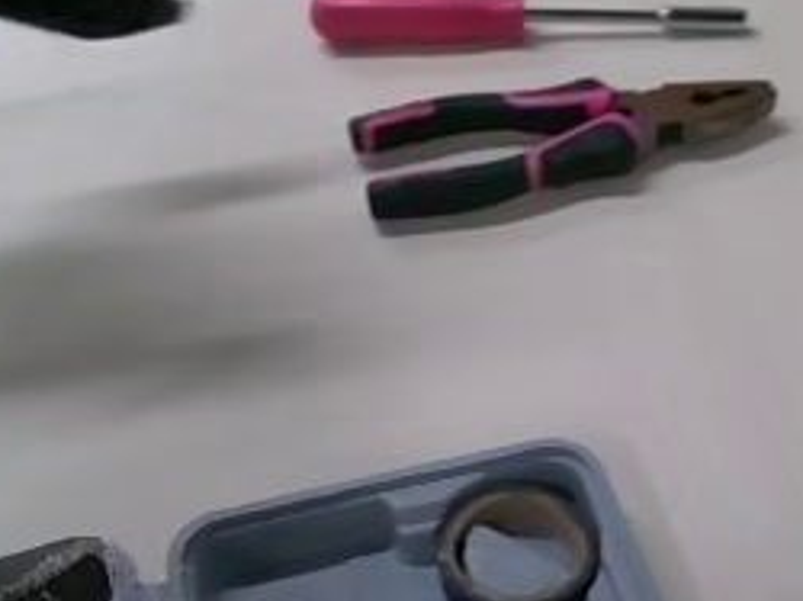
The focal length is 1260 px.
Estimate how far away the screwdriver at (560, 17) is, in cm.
50.6
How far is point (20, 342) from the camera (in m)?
0.42
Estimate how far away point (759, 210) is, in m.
0.44
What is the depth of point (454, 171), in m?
0.44
